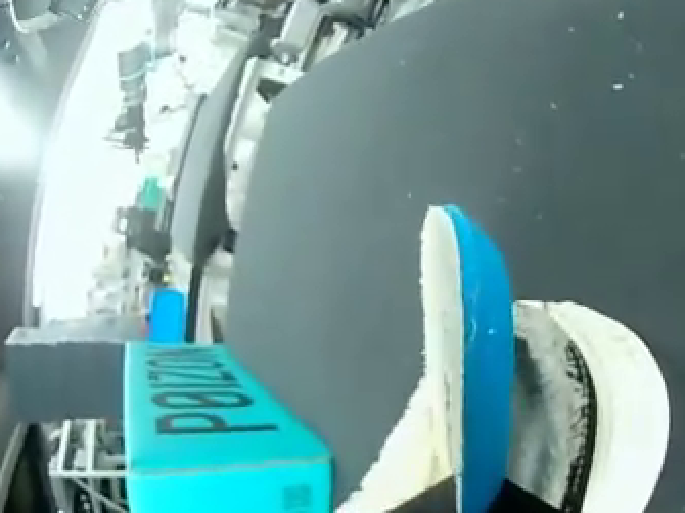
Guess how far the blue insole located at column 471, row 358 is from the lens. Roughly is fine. 9 centimetres.
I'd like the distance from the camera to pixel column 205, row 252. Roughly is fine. 122 centimetres.
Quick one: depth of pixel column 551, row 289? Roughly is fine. 16 centimetres.
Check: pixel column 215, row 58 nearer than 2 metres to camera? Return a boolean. False
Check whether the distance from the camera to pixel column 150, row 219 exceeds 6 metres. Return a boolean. False
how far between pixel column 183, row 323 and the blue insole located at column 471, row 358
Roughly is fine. 134 centimetres.
